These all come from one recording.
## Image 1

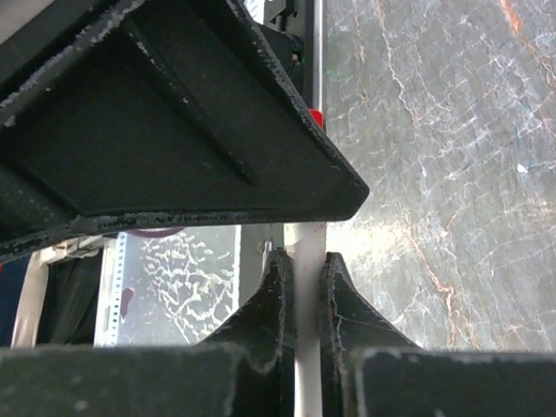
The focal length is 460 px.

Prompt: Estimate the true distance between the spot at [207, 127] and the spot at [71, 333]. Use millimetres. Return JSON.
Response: {"answer_mm": 1023}

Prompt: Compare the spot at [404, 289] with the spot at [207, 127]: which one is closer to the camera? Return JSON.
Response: {"answer": "spot at [207, 127]"}

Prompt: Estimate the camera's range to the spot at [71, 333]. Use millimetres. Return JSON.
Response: {"answer_mm": 998}

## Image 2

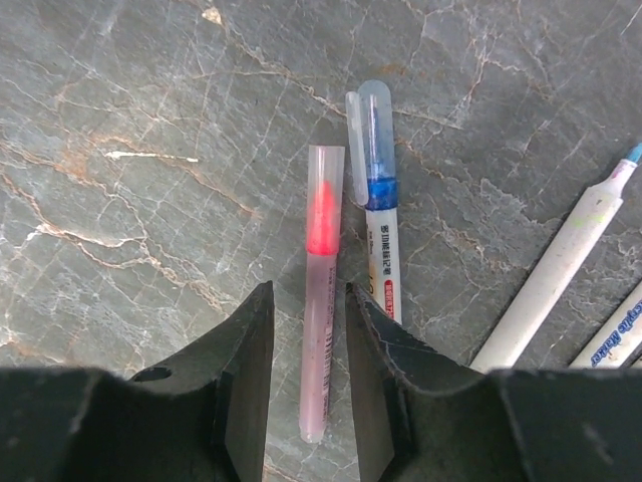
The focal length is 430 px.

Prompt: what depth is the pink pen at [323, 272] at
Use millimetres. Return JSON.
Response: {"answer_mm": 160}

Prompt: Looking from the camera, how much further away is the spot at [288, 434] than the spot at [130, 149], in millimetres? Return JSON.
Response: {"answer_mm": 31}

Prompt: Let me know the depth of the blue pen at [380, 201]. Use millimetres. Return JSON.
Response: {"answer_mm": 151}

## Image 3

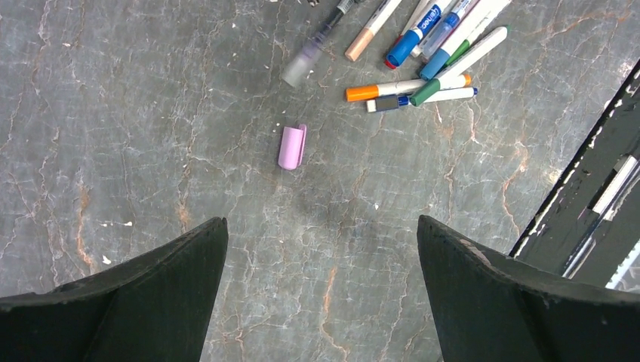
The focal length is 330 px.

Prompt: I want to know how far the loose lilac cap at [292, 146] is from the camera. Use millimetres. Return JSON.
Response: {"answer_mm": 308}

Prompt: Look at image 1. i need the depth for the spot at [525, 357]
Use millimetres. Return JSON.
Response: {"answer_mm": 32}

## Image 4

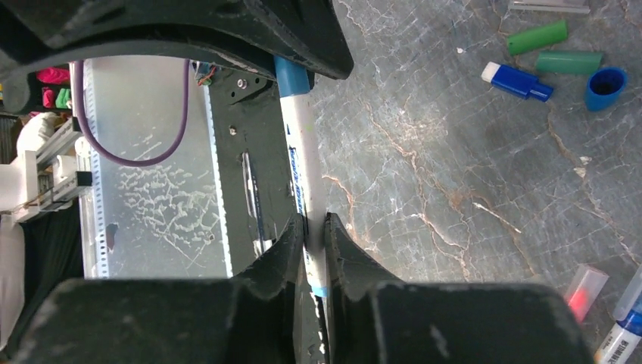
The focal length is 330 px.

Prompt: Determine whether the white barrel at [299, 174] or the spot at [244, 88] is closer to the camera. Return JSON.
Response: {"answer": "white barrel at [299, 174]"}

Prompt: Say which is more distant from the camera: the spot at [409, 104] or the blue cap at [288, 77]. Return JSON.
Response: {"answer": "spot at [409, 104]"}

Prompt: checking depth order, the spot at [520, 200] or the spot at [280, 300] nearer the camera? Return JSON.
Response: {"answer": "spot at [280, 300]"}

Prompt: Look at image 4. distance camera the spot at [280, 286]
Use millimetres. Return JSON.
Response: {"answer_mm": 70}

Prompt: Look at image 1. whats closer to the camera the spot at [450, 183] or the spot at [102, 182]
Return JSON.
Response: {"answer": "spot at [102, 182]"}

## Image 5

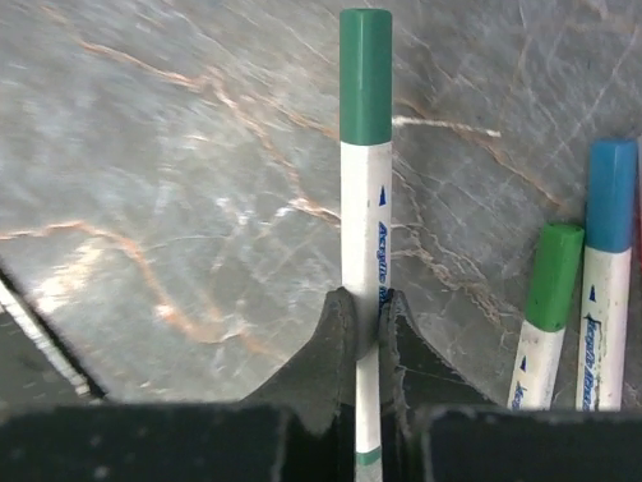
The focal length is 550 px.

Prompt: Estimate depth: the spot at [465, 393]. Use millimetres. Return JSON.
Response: {"answer_mm": 79}

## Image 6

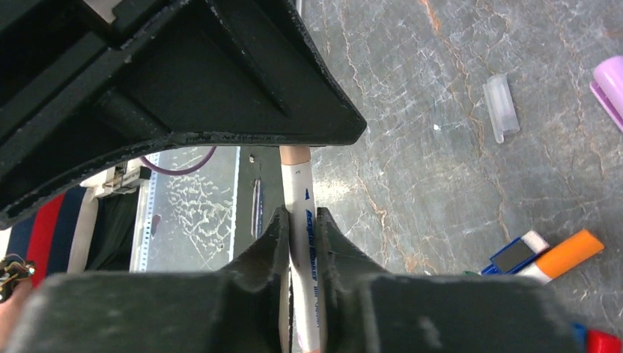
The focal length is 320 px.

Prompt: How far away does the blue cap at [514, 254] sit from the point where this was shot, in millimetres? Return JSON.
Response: {"answer_mm": 188}

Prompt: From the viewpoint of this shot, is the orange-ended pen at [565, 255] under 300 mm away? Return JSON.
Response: {"answer": true}

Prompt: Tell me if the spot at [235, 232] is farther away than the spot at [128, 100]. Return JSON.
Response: {"answer": true}

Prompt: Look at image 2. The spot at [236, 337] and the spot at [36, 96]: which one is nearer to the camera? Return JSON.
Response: {"answer": "spot at [236, 337]"}

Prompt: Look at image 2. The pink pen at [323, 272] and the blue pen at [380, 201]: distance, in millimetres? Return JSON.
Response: {"answer_mm": 33}

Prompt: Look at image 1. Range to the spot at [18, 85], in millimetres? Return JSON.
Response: {"answer_mm": 83}

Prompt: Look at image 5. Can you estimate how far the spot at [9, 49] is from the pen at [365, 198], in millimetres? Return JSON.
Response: {"answer_mm": 140}

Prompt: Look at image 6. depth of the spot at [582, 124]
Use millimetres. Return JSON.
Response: {"answer_mm": 184}

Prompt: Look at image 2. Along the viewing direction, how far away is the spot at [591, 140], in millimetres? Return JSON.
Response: {"answer_mm": 158}

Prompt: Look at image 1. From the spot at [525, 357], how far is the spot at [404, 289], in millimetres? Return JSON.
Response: {"answer_mm": 270}

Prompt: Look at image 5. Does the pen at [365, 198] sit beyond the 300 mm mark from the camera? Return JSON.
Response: {"answer": false}

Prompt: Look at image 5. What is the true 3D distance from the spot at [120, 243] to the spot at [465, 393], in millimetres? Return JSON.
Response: {"answer_mm": 152}

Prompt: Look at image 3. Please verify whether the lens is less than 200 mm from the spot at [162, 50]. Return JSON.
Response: {"answer": false}

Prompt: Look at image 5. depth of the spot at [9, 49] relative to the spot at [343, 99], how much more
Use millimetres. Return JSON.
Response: {"answer_mm": 64}

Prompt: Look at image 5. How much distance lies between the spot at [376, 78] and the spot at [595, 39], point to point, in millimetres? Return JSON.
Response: {"answer_mm": 67}

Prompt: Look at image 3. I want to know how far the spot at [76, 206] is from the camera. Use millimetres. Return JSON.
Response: {"answer_mm": 327}

